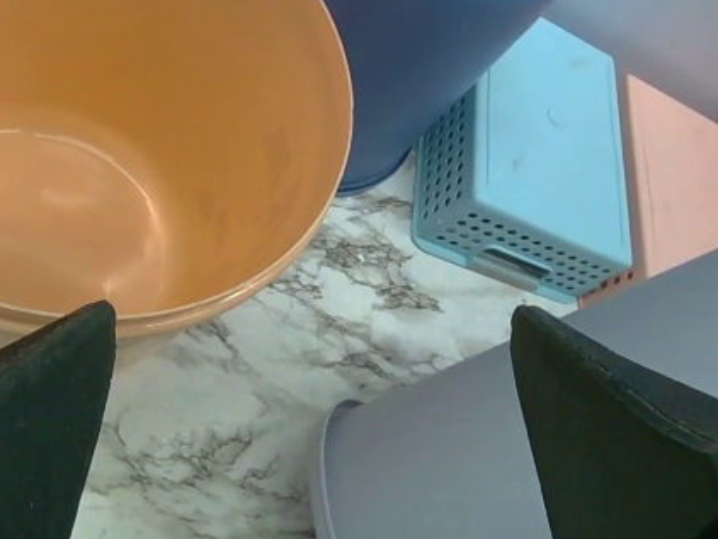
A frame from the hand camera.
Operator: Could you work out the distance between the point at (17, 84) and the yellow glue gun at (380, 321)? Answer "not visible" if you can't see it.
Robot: not visible
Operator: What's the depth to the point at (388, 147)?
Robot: 56.2 cm
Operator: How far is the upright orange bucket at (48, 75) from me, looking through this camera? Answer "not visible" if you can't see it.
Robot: 42.8 cm
